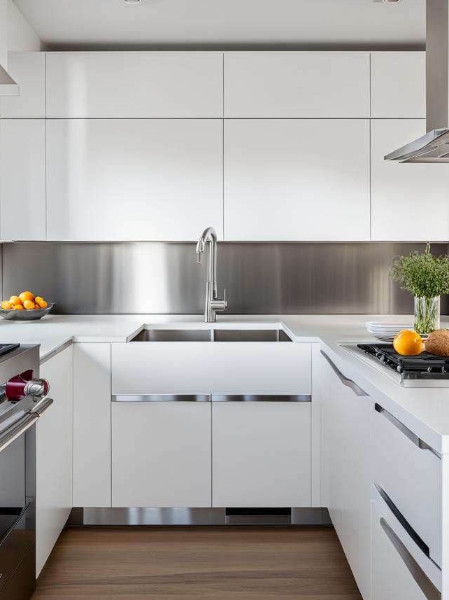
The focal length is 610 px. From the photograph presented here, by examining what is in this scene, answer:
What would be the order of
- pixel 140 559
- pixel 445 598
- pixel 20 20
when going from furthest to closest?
pixel 20 20
pixel 140 559
pixel 445 598

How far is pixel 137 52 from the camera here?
3155mm

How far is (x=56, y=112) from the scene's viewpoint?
3132 mm

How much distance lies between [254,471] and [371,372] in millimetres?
1137

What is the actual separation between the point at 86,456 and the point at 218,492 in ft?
1.98

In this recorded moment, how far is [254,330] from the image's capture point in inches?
129

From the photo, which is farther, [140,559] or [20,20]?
[20,20]

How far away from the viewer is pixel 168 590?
2.19m

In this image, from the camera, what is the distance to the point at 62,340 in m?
2.43

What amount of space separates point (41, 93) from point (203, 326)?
1.47m

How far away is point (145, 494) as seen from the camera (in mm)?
2667

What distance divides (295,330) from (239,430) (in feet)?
1.76

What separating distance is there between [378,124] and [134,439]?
201cm

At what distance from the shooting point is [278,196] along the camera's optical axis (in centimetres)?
319

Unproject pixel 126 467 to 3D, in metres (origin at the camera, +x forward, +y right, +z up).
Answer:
(2.66, -0.43, -0.74)

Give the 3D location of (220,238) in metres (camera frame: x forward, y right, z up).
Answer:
(3.21, -0.02, 0.33)

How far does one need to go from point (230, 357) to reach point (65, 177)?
4.35 feet

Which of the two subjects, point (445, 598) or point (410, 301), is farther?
point (410, 301)

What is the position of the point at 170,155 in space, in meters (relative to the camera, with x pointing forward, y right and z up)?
(3.16, -0.28, 0.76)

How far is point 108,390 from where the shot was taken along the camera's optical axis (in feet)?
8.70

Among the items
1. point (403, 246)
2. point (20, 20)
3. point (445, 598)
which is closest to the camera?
point (445, 598)

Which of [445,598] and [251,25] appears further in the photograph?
[251,25]

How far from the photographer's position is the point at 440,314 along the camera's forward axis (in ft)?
11.8
